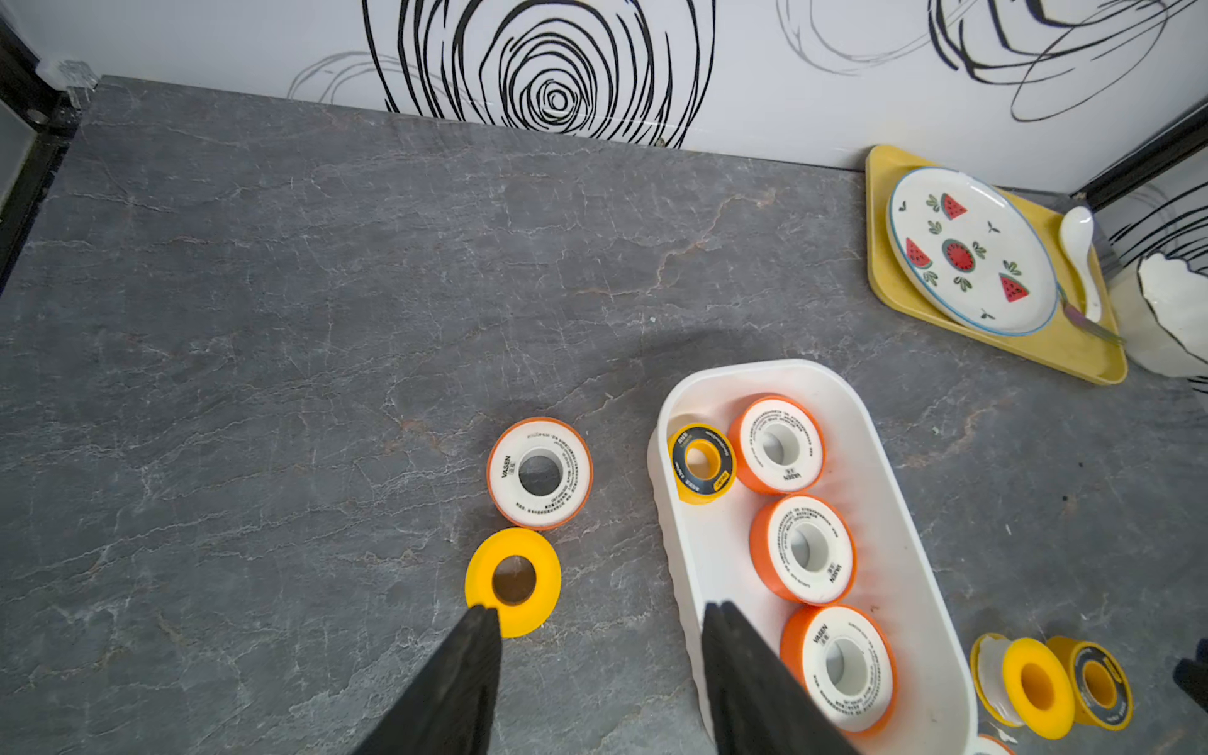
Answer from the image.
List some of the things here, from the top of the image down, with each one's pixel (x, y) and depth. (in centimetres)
- white spoon: [1076, 226], 50.8 cm
- white plate: [960, 242], 47.3 cm
- yellow tray: [1060, 345], 45.7 cm
- orange white tape roll: [553, 439], 29.7 cm
- orange white tape roll: [778, 445], 34.4 cm
- yellow tape roll: [698, 487], 30.8 cm
- white plastic tray: [706, 547], 31.2 cm
- orange white tape roll: [802, 550], 31.4 cm
- yellow tape roll: [516, 620], 25.2 cm
- orange white tape roll: [840, 657], 28.8 cm
- yellow tape roll: [1020, 682], 30.1 cm

